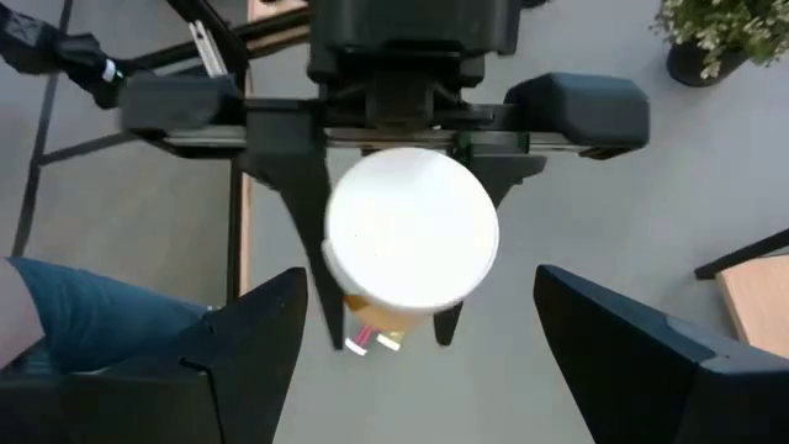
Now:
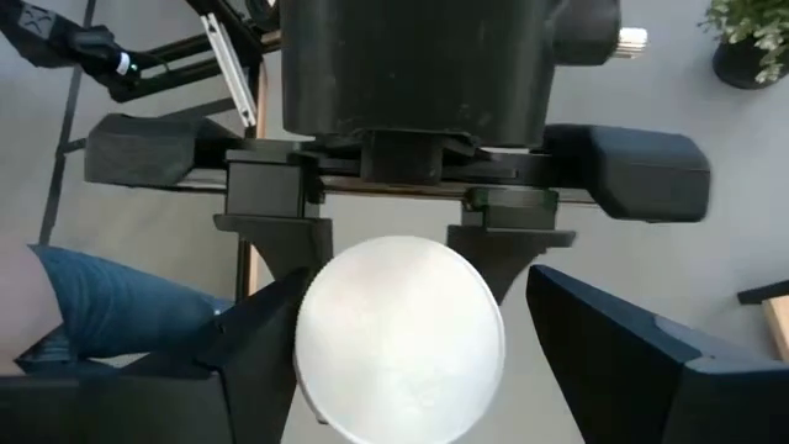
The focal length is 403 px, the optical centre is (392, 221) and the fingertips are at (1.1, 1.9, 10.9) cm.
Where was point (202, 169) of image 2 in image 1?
[221, 125]
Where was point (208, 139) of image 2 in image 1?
[227, 95]
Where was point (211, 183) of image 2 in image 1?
[228, 138]
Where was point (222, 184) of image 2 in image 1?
[238, 138]
